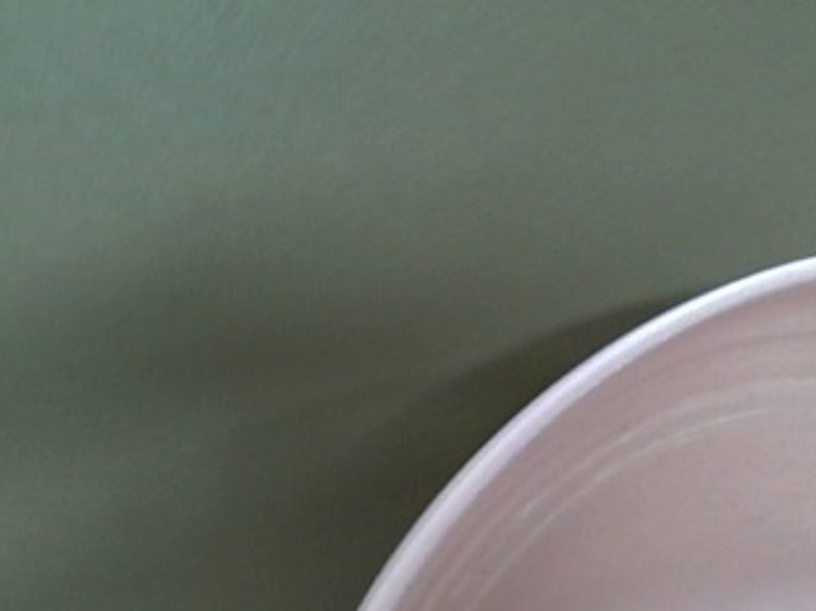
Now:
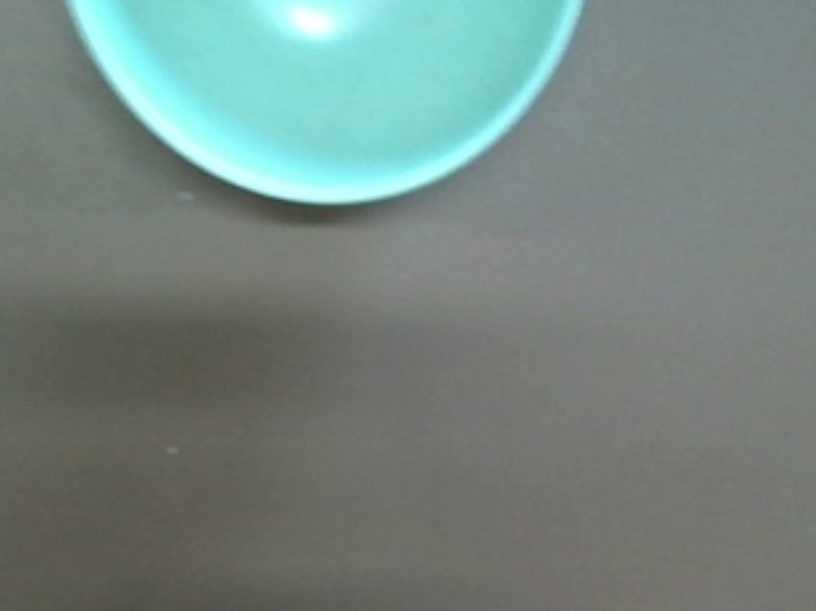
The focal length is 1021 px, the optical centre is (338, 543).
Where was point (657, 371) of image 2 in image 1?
out of view
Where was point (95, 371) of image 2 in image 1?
out of view
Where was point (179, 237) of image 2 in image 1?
out of view
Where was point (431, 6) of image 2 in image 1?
out of view
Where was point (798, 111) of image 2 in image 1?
out of view
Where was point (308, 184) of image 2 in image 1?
out of view
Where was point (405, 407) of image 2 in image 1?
out of view
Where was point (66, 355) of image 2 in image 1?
out of view
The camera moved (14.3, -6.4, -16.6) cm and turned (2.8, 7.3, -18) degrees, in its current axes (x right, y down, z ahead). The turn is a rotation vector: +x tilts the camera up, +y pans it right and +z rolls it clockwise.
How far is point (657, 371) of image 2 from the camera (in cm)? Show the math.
In image 1: out of view, so can't triangulate
Depth by eye ~ 35.1 cm
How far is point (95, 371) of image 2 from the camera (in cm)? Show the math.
In image 1: out of view, so can't triangulate
Depth by eye ~ 33.4 cm
